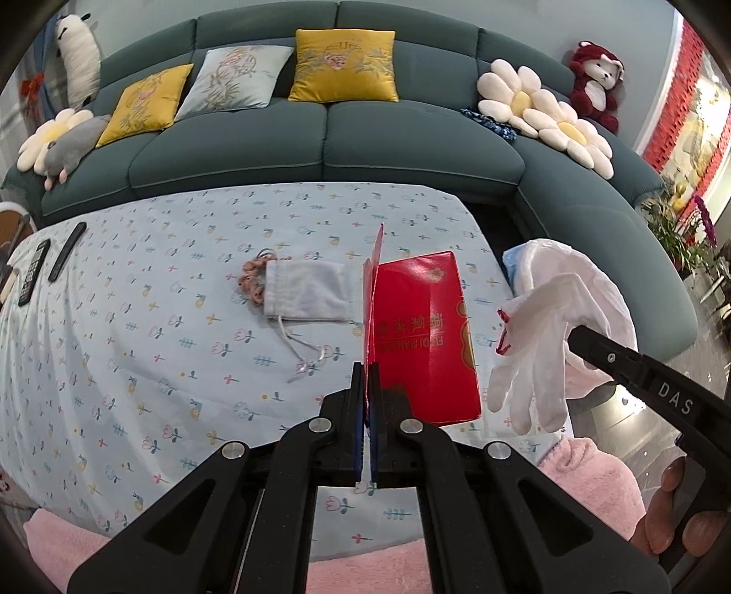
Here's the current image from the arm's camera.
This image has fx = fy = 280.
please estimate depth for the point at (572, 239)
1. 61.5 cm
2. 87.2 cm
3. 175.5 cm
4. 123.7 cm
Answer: 1. 61.5 cm
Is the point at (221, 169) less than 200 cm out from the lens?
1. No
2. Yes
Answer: 2. Yes
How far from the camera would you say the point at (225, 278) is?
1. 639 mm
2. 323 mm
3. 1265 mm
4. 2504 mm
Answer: 2. 323 mm
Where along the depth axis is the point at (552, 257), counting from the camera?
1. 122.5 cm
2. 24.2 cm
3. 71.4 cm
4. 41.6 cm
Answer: 4. 41.6 cm
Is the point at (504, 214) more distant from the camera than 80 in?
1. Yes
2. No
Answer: 2. No
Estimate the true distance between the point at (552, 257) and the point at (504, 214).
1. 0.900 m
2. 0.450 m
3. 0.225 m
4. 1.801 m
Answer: 1. 0.900 m
